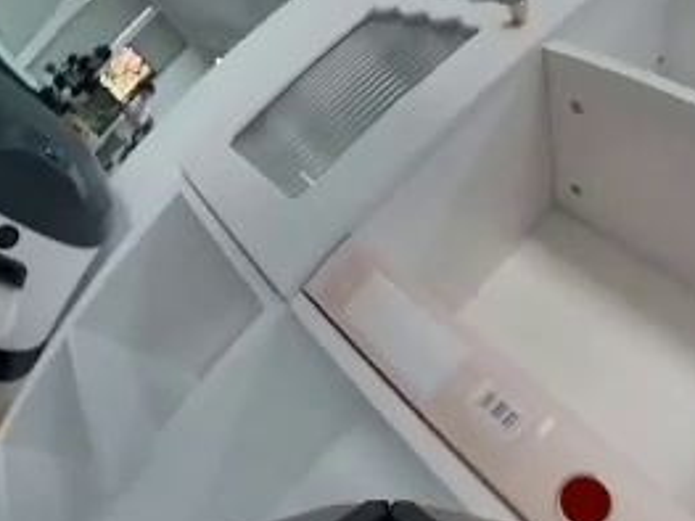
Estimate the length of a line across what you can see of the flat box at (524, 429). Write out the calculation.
Actual span ≈ 5.3 cm
Opposite edges: (484, 479), (550, 399)
Apparent span = sqrt((550 - 484)^2 + (479 - 399)^2) = 104 px
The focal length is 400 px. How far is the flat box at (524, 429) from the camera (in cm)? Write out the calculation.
Distance from the camera = focal length * actual span / apparent span = 400 * 5.3 / 104 = 20.4 cm
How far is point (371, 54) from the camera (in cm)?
36.8
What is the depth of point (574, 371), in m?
0.412
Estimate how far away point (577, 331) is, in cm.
42.6
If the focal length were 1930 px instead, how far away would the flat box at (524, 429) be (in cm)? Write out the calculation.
Distance from the camera = focal length * actual span / apparent span = 1930 * 5.3 / 104 = 98.4 cm
